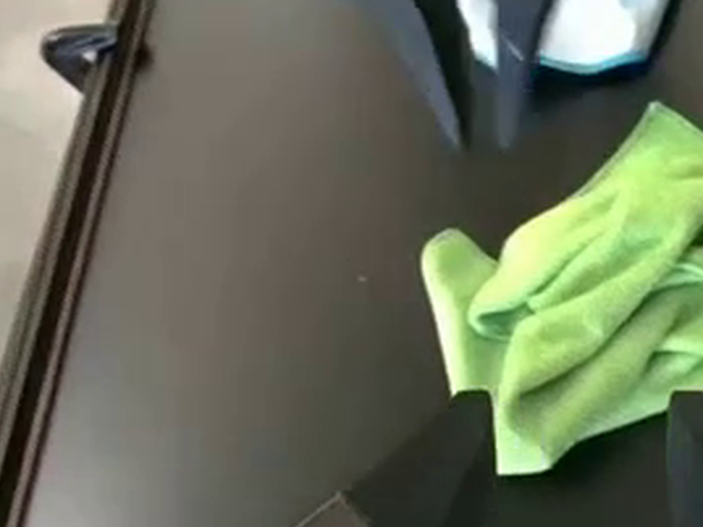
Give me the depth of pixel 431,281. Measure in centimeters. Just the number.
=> 49.2
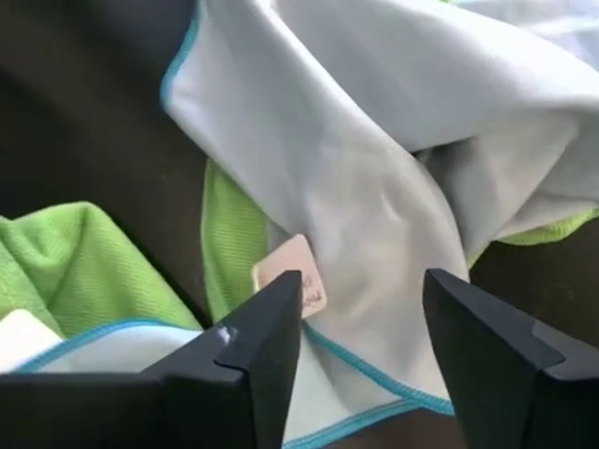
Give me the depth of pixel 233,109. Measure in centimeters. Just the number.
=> 22.5
